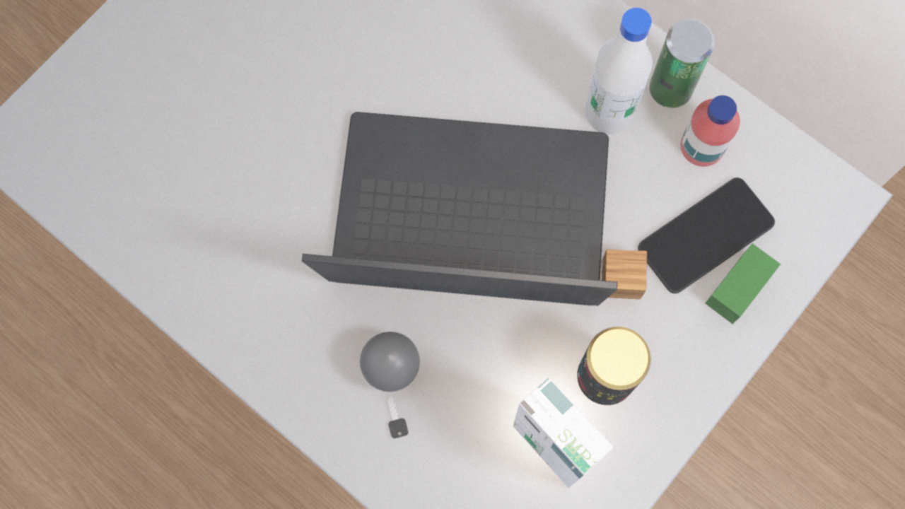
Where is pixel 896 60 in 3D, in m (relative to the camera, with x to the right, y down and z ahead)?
(0.563, -0.246, 1.422)

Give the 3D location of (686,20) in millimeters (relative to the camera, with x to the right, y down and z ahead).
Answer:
(258, -258, 1234)

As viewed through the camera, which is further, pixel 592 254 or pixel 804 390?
pixel 804 390

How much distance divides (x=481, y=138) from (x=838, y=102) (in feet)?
1.90

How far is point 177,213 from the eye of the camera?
132.6 centimetres

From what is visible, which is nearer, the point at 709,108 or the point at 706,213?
the point at 709,108

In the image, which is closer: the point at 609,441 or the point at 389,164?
the point at 609,441

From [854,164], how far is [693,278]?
21.69 inches

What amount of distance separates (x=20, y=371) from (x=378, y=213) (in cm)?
103.9

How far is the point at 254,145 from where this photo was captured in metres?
1.35

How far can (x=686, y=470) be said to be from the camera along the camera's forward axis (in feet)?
6.44

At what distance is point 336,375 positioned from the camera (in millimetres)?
1270

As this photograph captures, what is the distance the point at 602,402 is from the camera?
1.23 meters

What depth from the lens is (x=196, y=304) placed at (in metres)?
1.29

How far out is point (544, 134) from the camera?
1332 mm

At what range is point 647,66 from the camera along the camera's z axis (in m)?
1.20

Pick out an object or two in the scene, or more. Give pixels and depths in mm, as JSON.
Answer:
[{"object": "laptop", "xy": [471, 209], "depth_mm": 1308}, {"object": "box", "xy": [560, 433], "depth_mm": 1067}]

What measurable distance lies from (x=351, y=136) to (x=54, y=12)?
1.17 metres
